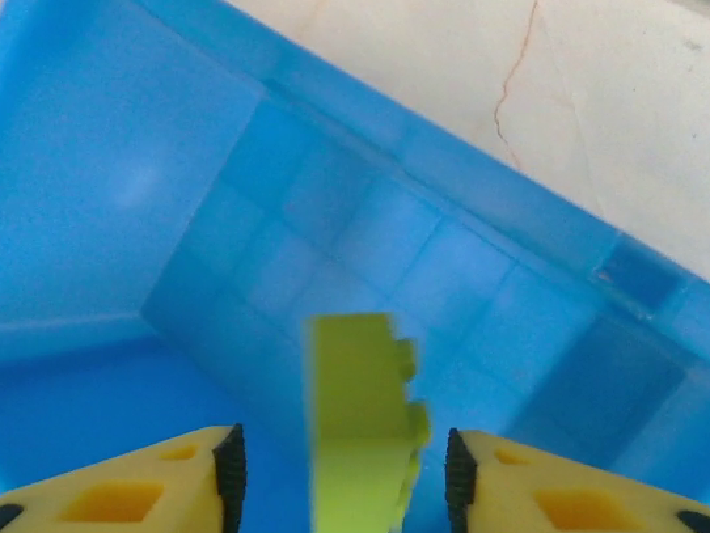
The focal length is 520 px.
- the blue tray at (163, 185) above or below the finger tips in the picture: above
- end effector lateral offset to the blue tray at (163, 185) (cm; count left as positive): 8
